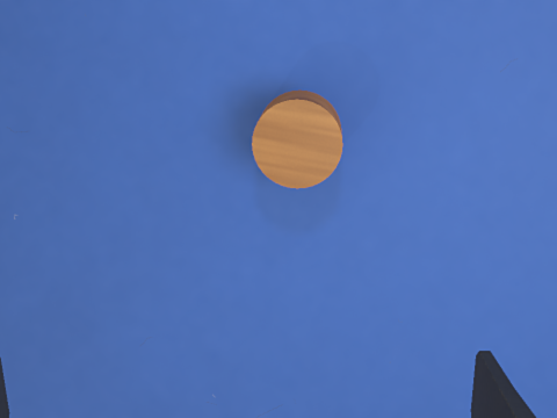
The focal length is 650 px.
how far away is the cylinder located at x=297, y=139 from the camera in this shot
29.8 centimeters

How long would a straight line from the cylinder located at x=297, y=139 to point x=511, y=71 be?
10.8 centimeters

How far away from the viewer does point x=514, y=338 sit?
35.3 centimeters

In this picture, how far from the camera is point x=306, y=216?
33.9 centimeters

